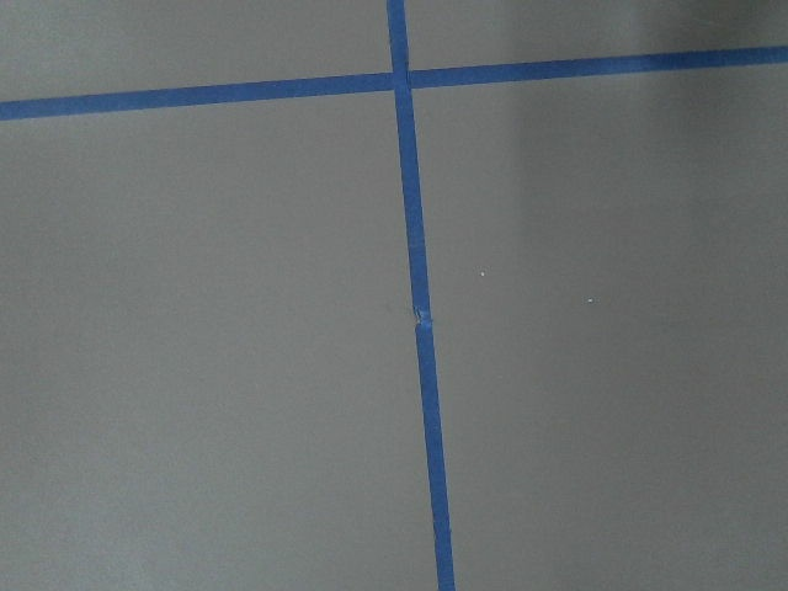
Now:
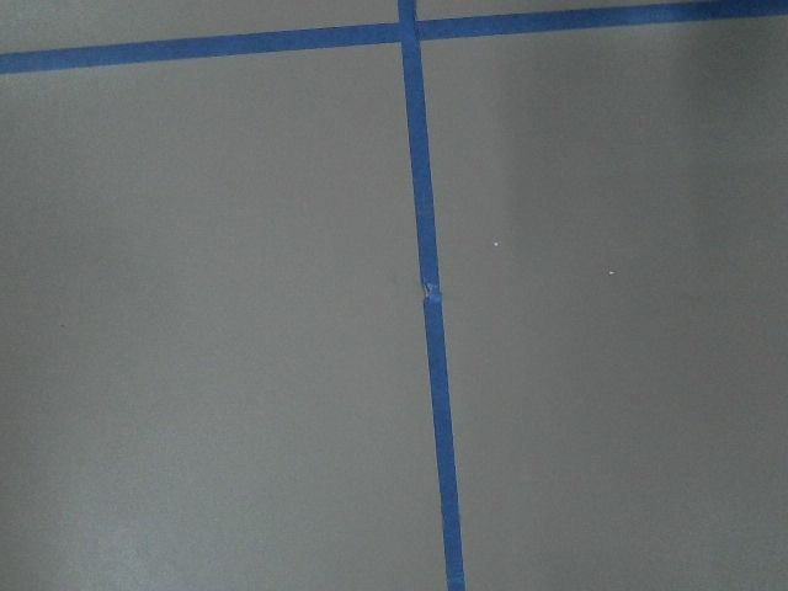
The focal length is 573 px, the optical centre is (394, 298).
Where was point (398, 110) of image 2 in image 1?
[391, 151]
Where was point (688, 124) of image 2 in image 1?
[659, 164]
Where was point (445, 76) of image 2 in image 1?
[434, 121]
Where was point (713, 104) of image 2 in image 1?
[682, 145]
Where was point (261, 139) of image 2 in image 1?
[265, 178]
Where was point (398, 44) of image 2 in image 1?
[391, 92]
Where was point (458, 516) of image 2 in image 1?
[449, 532]
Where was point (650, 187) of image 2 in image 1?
[625, 222]
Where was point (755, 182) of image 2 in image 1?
[722, 217]
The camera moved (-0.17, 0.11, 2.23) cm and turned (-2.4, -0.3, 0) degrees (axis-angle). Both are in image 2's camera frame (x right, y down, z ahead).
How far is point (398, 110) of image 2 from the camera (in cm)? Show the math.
Same point in image 1: (391, 151)
Lens distortion: small
Without the rotation = (391, 151) rotated by (2.4, 0.3, 0) degrees = (394, 125)
Disparity in y = 125 − 110 = 15 px
Pixels from centre = 125 − 298 = -173 px
Depth = (focal length × move down − pixels from centre × move ahead) / disparity = (573 × 0.11 − (-173) × 2.23) / 15 = (63.03 − (-385.79)) / 15 = 448.82 / 15 = 29.9 cm
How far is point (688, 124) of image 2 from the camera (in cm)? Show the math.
Same point in image 1: (659, 164)
Lens distortion: small
Without the rotation = (659, 164) rotated by (2.4, 0.3, 0) degrees = (666, 138)
Disparity in x = 666 − 688 = -22 px
Pixels from centre = 666 − 394 = 272 px
Depth = (focal length × move right − pixels from centre × move ahead) / disparity = (573 × (-0.17) − 272 × 2.23) / (-22) = (-97.41 − 606.56) / (-22) = -703.97 / (-22) = 32.0 cm
